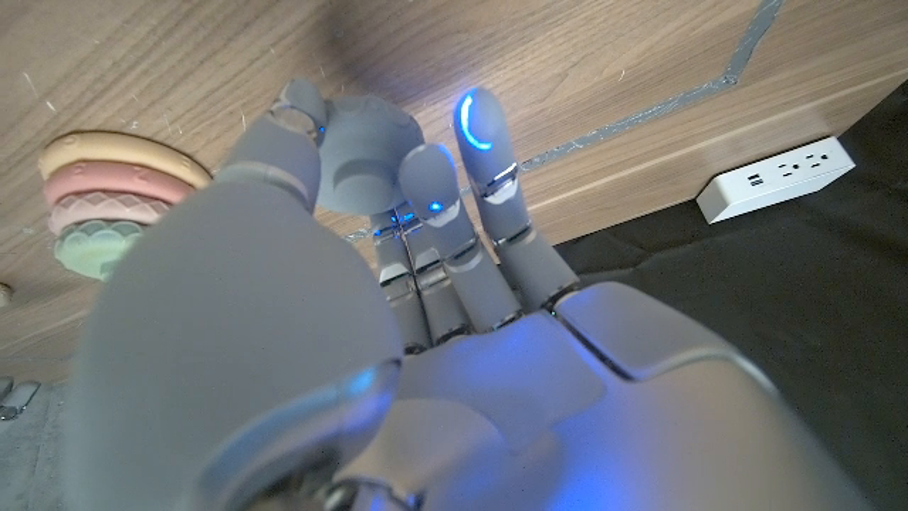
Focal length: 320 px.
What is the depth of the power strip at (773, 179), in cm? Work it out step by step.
Actual size ≈ 5.7 cm
Edge pixels: (767, 159), (781, 201)
Apparent size = √((781 - 767)² + (201 - 159)²) = 44 px
Depth = focal length × actual size / apparent size = 320 × 5.7 / 44 = 41.5 cm
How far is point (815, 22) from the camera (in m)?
0.244
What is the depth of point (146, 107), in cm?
19.5
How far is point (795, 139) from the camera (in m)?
0.400
